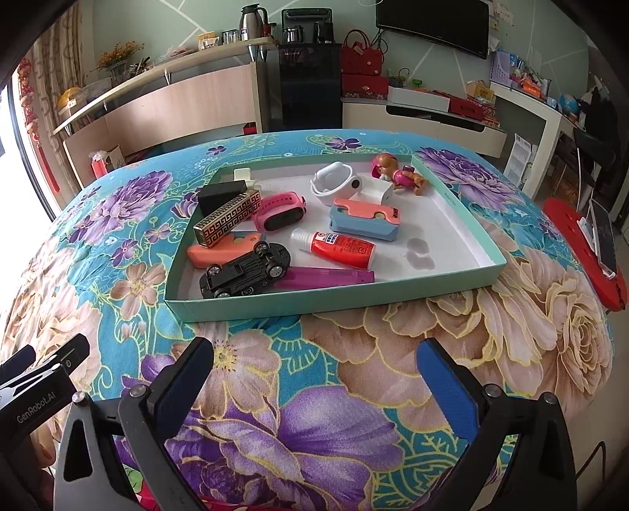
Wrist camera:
The estimated depth of the purple bar at (326, 277) from the camera is 0.190 meters.
The distance from the camera to the black toy car at (246, 269) is 0.179 meters.
From the viewpoint of this photo, the pink watch at (279, 212) is 0.232 meters away.
